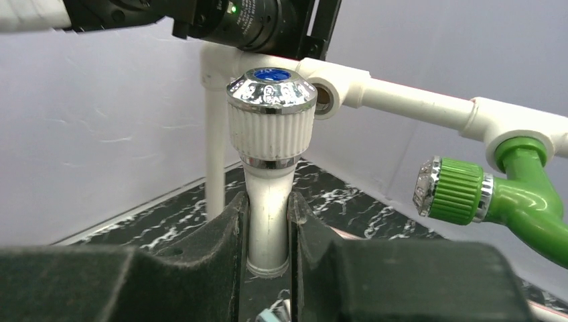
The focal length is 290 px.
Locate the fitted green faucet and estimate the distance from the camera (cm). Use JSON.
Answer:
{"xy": [516, 194], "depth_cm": 15.3}

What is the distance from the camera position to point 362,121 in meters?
0.741

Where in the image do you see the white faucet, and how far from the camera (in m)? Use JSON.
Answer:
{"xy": [271, 128], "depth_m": 0.110}

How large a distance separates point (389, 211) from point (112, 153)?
64.1cm

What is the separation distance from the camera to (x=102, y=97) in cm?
52.6

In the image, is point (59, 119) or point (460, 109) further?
point (59, 119)

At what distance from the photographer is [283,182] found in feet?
0.424

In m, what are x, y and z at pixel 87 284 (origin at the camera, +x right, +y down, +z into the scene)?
(-0.022, 0.013, 0.032)

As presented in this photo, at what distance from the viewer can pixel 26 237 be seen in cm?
53.4

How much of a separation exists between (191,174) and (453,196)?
710 mm

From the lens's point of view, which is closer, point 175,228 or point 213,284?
point 213,284

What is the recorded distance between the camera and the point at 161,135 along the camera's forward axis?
65.7 cm

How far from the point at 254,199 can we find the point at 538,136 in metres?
0.188

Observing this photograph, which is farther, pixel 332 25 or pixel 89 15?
pixel 332 25

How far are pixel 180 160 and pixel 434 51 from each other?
624 millimetres

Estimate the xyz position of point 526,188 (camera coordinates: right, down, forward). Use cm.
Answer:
(13.1, 1.3, 15.6)

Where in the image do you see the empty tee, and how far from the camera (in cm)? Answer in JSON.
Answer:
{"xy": [323, 97], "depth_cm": 23.7}

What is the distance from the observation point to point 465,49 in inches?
21.62

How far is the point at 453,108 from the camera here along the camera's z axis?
21.1 cm

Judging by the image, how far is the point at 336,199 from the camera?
734 mm
